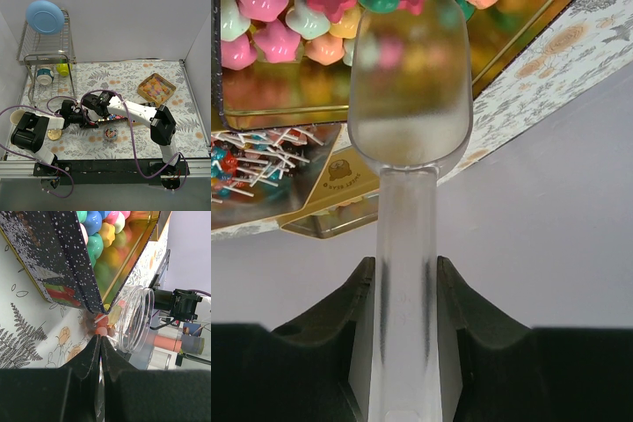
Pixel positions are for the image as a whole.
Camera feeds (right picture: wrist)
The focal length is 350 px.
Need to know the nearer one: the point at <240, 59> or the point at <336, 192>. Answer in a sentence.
The nearer to the camera, of the point at <240, 59> and the point at <336, 192>, is the point at <240, 59>.

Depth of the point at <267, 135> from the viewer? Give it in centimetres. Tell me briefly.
The point at <267, 135> is at a depth of 26.8 cm.

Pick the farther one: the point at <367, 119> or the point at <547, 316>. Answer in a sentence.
Out of the point at <367, 119> and the point at <547, 316>, the one further from the camera is the point at <547, 316>.

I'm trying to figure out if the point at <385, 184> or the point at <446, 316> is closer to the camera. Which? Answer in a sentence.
Looking at the point at <385, 184> and the point at <446, 316>, what sits nearer the lens is the point at <446, 316>.

